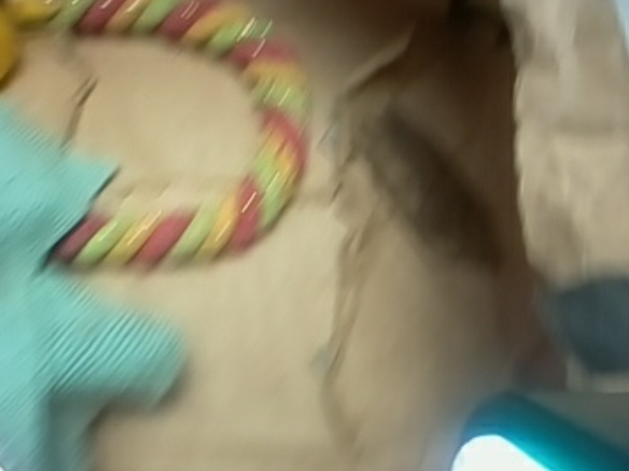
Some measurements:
(1) Who's closer to the camera, the spot at pixel (x=362, y=78) or the spot at pixel (x=46, y=229)? Answer in a sentence.
Solution: The spot at pixel (x=362, y=78) and the spot at pixel (x=46, y=229) differ in depth, and the closer of them is the spot at pixel (x=46, y=229).
(2) The spot at pixel (x=469, y=146) or the spot at pixel (x=7, y=122): which one is nearer the camera? Answer in a sentence.
Solution: Comparing the spot at pixel (x=469, y=146) and the spot at pixel (x=7, y=122), the smaller distance from the camera belongs to the spot at pixel (x=7, y=122).
(3) The spot at pixel (x=371, y=34) is how far from the camera? Answer in a sentence.
Solution: Measured from the camera, the spot at pixel (x=371, y=34) is 8.8 inches away.
(4) What's the range from the camera to the spot at pixel (x=452, y=76)? Answer in a sentence.
Solution: As far as I can tell, the spot at pixel (x=452, y=76) is 8.6 inches from the camera.
(5) If I'm looking through this camera, how far away is the spot at pixel (x=260, y=132)? Answer in a sentence.
Solution: Measured from the camera, the spot at pixel (x=260, y=132) is 8.5 inches away.
(6) How far is it from the spot at pixel (x=362, y=78) over to the spot at pixel (x=7, y=122)? Answer in a sentence.
Solution: The spot at pixel (x=362, y=78) and the spot at pixel (x=7, y=122) sit about 5.0 inches from each other.
